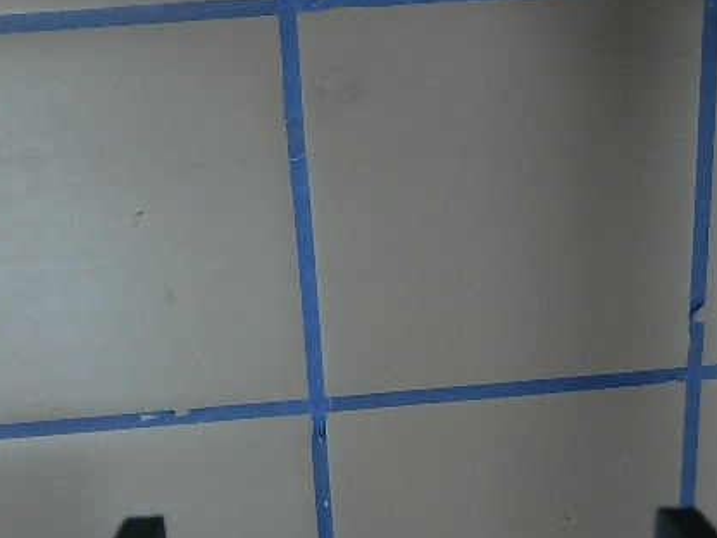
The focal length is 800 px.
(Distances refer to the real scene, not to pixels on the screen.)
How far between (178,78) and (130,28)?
0.036 m

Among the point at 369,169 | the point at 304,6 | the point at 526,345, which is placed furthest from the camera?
the point at 526,345

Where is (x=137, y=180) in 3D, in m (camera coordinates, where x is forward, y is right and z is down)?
(0.451, -0.125, -0.050)

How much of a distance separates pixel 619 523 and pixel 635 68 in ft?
0.963

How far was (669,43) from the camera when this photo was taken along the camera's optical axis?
1.470 ft

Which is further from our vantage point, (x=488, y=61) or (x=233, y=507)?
(x=233, y=507)

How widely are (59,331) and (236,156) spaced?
5.90 inches

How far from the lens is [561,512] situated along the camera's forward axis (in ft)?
1.742

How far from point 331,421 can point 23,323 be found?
19.4 cm

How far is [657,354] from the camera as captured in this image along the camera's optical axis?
503mm

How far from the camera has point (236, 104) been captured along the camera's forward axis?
442 mm

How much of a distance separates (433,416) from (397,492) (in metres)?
0.057

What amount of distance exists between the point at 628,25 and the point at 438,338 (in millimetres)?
210

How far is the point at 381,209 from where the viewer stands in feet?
1.524

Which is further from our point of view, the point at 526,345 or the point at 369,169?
the point at 526,345

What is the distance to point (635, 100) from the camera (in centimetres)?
45.6

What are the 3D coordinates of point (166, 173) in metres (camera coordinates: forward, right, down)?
(0.450, -0.109, -0.054)

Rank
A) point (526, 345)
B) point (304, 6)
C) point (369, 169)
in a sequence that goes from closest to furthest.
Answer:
point (304, 6) < point (369, 169) < point (526, 345)

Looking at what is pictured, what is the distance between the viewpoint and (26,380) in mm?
481

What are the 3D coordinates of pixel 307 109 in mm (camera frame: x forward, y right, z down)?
(445, -28, -89)

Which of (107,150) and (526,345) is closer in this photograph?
(107,150)

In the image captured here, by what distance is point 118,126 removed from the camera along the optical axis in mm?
441

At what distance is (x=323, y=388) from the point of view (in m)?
0.495
